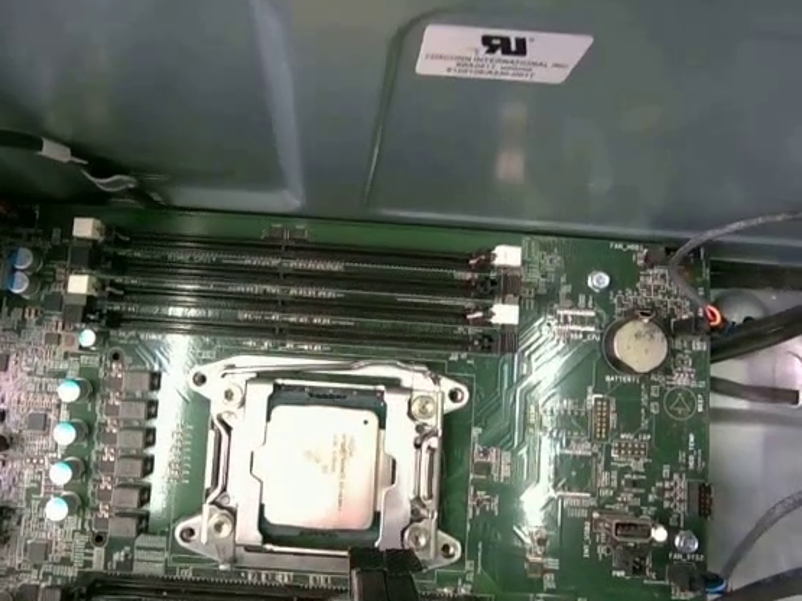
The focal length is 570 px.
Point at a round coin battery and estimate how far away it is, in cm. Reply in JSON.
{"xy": [636, 344], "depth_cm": 20.8}
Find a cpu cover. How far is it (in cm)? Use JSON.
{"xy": [424, 460], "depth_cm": 20.3}
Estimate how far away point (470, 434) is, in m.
0.210
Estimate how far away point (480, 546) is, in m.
0.207
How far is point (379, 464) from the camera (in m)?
0.202
